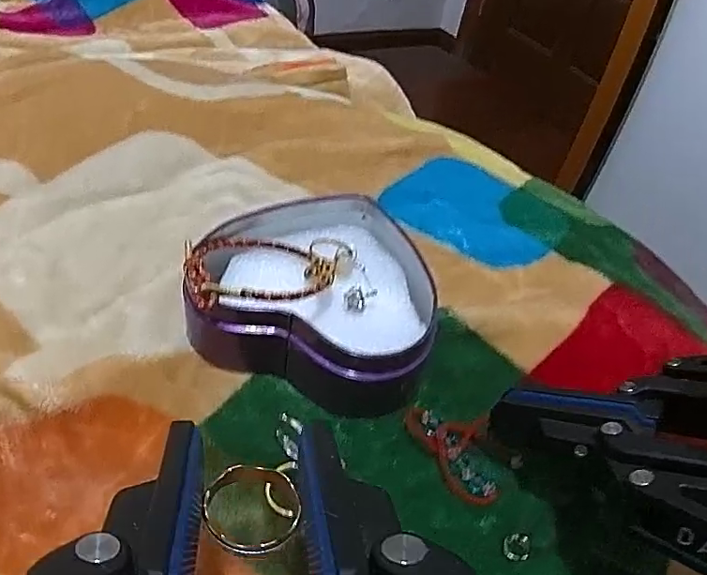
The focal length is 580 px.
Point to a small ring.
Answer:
[518, 546]

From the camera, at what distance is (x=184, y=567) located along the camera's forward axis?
0.250 feet

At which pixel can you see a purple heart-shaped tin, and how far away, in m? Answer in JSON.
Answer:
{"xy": [225, 333], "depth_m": 0.212}

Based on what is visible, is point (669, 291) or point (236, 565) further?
point (669, 291)

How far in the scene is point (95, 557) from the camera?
70 mm

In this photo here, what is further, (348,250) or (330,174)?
(330,174)

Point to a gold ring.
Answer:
(253, 506)

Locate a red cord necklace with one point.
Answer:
(455,450)

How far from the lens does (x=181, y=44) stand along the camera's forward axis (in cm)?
61.5

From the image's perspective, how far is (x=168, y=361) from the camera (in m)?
0.22

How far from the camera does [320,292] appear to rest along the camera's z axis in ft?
0.76

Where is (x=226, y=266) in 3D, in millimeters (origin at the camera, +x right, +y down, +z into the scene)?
(-54, -9, 244)

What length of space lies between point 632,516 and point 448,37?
2.34m

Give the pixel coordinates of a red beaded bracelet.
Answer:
[253, 258]

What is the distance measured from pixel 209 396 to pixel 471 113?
5.948 feet

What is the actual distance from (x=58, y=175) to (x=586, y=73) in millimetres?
1892

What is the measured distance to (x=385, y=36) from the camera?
6.679 ft

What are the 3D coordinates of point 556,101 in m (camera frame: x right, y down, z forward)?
(0.746, -0.653, 1.911)

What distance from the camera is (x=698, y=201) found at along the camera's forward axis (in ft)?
3.50

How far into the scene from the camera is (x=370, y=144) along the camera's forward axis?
1.195ft

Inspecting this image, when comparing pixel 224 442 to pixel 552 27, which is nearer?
pixel 224 442

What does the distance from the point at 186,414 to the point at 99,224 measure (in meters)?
0.12
